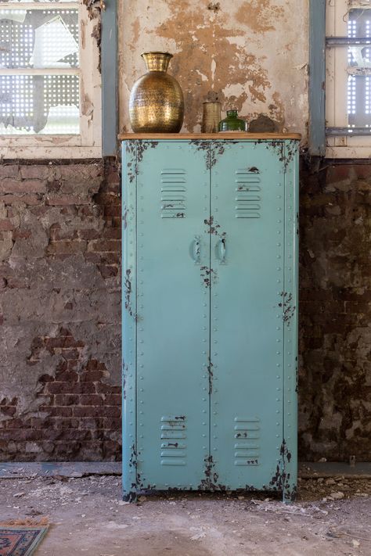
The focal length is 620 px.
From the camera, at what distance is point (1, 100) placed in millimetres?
3816

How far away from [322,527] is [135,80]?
2.68 meters

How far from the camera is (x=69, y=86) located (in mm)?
3803

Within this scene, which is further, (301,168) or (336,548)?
(301,168)

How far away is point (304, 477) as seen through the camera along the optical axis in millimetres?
3574

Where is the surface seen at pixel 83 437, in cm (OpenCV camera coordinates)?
(-62, 97, 381)

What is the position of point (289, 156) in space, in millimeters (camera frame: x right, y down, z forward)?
(528, -622, 3176)

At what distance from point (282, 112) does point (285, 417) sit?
5.95 feet

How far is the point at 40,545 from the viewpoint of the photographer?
9.04 feet

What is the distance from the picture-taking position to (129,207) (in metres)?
3.19

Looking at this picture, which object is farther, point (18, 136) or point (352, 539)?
point (18, 136)

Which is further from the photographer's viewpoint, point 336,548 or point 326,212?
point 326,212

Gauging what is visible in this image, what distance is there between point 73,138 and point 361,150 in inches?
69.1

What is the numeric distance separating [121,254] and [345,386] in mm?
1569

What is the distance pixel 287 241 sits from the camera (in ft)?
10.5

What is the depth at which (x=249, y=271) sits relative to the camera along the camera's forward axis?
320cm

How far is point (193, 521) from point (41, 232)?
6.15 feet

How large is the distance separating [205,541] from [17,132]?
8.42ft

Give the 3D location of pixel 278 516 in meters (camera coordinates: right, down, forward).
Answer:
(0.46, 1.17, 3.07)

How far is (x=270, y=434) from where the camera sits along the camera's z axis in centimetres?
321

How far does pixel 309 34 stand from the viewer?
12.2ft
